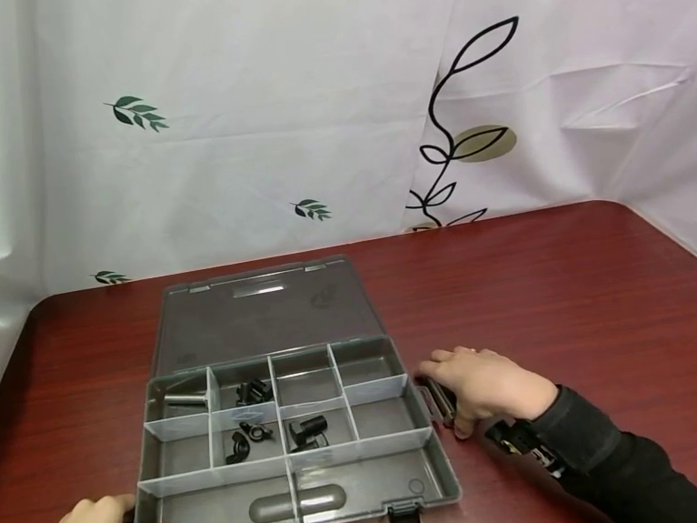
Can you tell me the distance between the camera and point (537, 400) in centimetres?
37.4

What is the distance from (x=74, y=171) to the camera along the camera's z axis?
1.607ft

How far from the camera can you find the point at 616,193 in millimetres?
766

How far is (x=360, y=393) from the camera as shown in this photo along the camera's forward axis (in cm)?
48.8

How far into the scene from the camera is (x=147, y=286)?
2.206 ft

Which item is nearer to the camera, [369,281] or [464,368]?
[464,368]

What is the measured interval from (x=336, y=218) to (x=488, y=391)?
14.64 inches

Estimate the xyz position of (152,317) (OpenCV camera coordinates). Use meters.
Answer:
(-0.314, 0.099, 0.632)

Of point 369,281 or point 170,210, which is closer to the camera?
point 170,210

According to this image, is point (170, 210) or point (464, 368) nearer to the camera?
point (464, 368)

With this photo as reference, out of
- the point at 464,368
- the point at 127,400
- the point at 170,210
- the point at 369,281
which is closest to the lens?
the point at 464,368

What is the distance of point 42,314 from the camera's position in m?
0.610

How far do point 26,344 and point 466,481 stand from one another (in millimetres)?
620

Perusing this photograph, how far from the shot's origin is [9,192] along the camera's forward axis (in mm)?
418

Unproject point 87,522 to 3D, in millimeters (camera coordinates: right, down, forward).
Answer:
(-214, 240, 311)

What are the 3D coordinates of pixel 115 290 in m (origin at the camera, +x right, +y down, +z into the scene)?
(-0.393, 0.055, 0.655)

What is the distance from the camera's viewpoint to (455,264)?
695mm

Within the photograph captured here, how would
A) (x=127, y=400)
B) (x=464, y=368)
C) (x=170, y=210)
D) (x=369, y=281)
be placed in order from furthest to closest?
(x=369, y=281) → (x=170, y=210) → (x=127, y=400) → (x=464, y=368)

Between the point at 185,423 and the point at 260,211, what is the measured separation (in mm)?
338

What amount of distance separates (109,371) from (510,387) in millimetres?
497

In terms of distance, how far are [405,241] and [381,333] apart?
10.09 inches

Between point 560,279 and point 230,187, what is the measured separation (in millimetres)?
498

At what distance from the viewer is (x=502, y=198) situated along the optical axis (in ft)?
2.374
